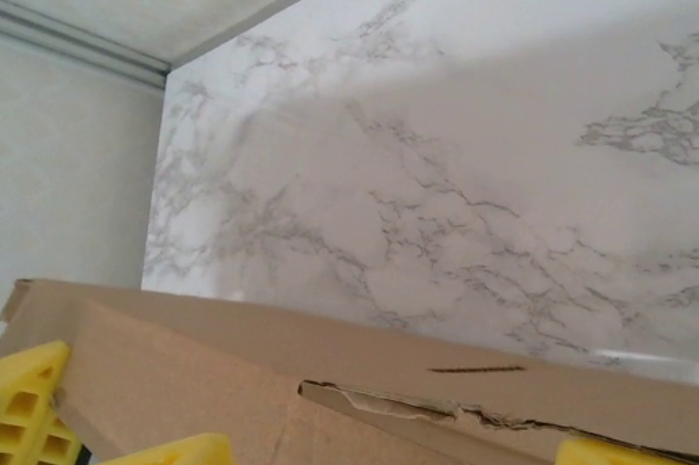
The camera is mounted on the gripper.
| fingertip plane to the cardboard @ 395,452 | 2.3 centimetres. |
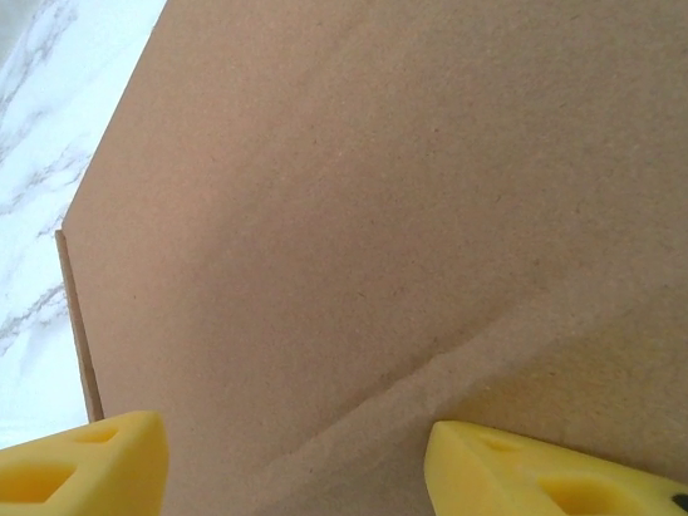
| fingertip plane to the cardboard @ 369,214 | 3.4 centimetres. |
